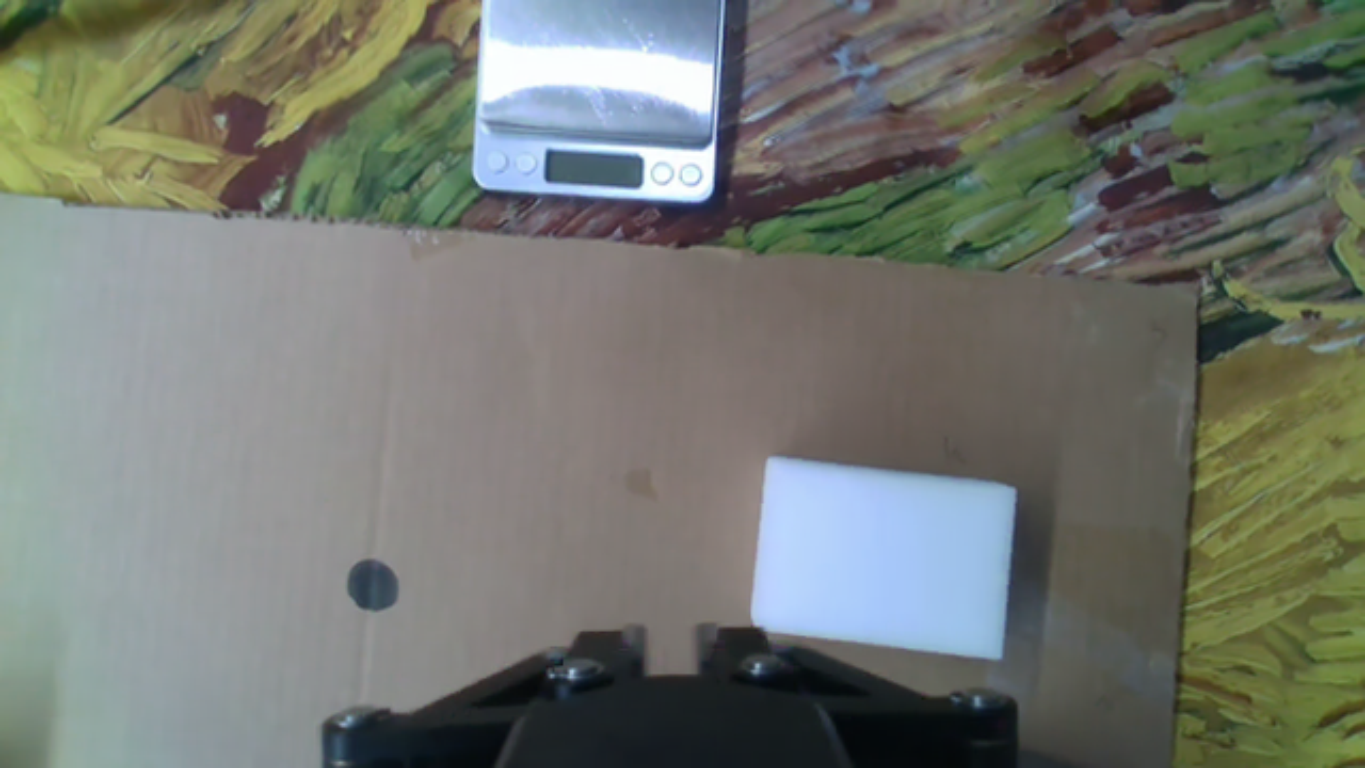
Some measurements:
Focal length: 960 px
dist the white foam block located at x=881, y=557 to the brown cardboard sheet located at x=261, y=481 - 26.5 cm.
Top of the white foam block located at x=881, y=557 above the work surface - 3.8 cm.
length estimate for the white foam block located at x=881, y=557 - 9.9 cm.
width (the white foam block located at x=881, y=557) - 6.9 cm.
